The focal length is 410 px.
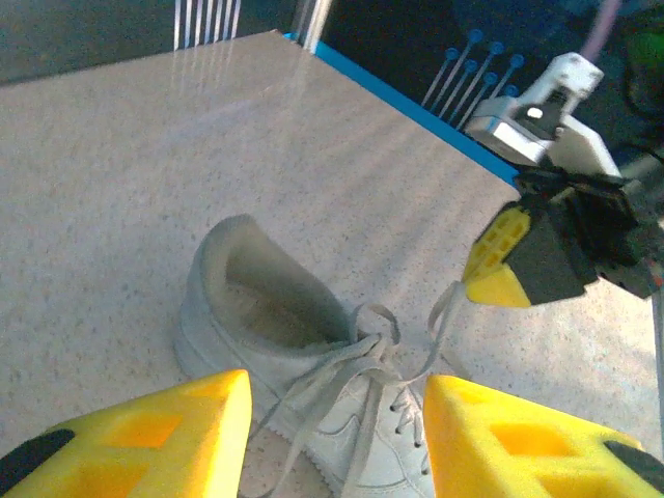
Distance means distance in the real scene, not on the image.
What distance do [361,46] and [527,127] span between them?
0.575 m

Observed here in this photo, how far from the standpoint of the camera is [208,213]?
37.2 cm

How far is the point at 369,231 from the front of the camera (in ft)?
1.416

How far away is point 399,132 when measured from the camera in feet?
1.972

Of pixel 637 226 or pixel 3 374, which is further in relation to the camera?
pixel 3 374

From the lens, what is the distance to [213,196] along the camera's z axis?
0.388 metres

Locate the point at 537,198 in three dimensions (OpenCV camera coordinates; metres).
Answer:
(0.129, -0.031, 0.251)

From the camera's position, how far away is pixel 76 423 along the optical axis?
6.7cm

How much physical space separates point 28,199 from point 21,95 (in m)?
0.142

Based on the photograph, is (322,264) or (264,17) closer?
(322,264)

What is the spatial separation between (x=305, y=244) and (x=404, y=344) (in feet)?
0.426

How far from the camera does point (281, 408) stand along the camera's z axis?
22.1 centimetres

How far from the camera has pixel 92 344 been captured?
0.867 feet

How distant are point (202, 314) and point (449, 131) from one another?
0.597 meters

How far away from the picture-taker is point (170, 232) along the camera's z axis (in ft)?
1.129

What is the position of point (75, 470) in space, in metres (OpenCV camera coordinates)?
(-0.037, 0.032, 0.057)

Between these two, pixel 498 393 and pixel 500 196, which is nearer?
pixel 498 393
